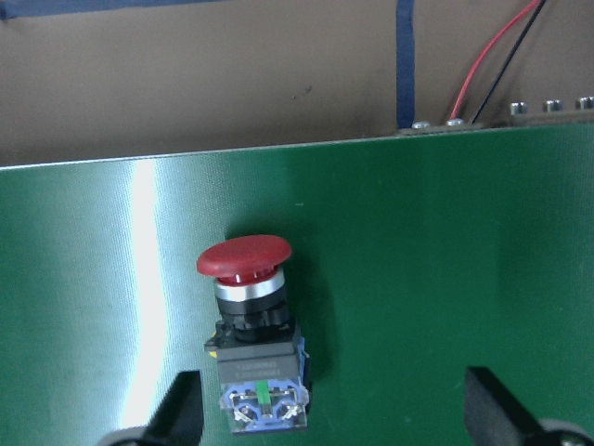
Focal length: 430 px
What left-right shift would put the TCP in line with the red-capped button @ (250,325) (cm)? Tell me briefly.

3.1 cm to the left.

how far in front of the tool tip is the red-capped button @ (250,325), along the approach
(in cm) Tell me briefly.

About 1.5 cm.

